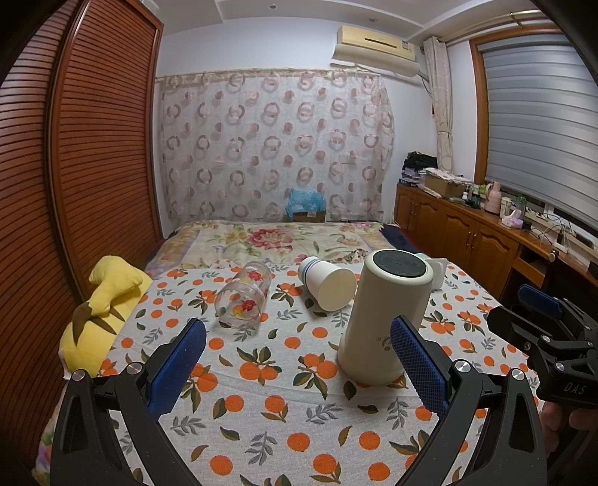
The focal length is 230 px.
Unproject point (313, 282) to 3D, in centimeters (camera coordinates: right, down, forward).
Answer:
(2.1, 4.2, 33.7)

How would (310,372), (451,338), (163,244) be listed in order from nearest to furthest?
1. (310,372)
2. (451,338)
3. (163,244)

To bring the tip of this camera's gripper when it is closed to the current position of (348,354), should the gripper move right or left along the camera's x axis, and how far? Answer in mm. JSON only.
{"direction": "right", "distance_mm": 53}

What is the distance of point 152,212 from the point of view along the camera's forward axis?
44.29 inches

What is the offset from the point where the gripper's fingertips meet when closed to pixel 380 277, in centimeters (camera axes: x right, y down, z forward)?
(6.8, -1.5, 5.2)

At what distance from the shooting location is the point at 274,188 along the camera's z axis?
6.962ft

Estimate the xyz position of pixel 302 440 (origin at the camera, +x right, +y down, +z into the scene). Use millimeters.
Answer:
(3, 173, 162)

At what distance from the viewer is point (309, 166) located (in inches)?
81.91

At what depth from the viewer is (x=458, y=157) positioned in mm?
1688

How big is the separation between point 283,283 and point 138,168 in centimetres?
107.8

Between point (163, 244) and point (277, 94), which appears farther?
point (277, 94)

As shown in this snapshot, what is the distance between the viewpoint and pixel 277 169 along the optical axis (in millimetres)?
2053

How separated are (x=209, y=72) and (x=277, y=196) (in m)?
1.462

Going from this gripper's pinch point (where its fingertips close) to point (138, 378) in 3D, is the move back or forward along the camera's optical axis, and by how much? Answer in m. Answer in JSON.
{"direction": "back", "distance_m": 0.075}

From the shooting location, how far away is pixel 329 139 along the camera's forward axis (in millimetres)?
1976

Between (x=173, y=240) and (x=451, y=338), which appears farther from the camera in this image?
(x=173, y=240)

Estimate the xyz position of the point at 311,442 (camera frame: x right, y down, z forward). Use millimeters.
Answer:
(11, 174, 159)

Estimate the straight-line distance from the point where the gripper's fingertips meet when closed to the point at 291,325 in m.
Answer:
0.195

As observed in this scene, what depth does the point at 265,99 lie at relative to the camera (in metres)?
1.753

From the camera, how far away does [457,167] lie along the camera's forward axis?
1727 millimetres

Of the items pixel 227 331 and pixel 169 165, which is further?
pixel 169 165

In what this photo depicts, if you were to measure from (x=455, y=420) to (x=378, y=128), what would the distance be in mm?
2402

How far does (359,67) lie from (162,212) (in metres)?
2.469

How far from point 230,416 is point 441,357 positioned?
0.676 ft

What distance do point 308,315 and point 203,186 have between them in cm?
205.7

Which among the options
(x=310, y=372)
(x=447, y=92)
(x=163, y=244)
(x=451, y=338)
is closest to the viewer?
(x=310, y=372)

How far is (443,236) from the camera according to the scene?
5.084ft
